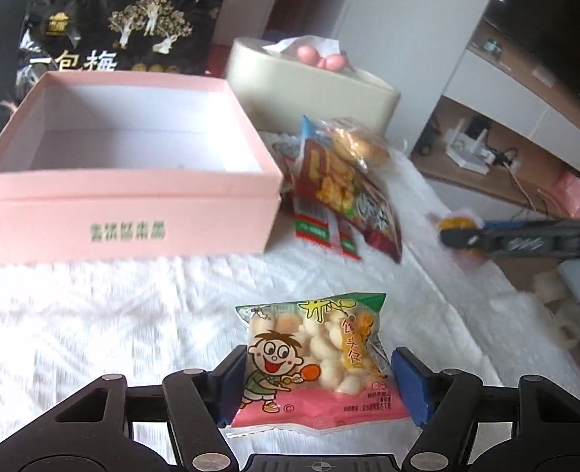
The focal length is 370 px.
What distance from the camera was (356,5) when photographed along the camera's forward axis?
89.9cm

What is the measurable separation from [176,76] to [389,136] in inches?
39.26

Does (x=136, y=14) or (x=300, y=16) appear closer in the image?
(x=136, y=14)

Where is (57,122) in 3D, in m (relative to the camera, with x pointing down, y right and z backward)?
(-0.120, -0.242, -0.314)

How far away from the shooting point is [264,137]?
1.428ft

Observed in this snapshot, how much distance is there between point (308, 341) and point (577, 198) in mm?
2438

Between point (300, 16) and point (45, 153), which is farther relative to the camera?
point (300, 16)

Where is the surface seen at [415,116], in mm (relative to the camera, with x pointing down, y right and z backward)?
(-417, 423, -1171)

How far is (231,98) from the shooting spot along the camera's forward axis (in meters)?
0.336

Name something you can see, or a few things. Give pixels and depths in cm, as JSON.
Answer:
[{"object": "cream tissue holder", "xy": [309, 82], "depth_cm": 42.0}, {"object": "white-clothed table", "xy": [71, 325], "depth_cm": 17.3}, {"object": "large black snack bag", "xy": [116, 38], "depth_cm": 34.3}, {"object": "wrapped bun", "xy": [362, 144], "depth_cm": 37.5}]

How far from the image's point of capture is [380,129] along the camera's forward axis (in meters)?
0.493

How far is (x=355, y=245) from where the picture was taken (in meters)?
0.323

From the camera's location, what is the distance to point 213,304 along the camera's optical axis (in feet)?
0.739

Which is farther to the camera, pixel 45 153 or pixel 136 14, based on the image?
pixel 136 14

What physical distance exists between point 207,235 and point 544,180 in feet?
7.728

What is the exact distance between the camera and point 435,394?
9.4 centimetres

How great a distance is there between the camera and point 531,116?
1265 millimetres

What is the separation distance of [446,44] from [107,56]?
3.421 ft
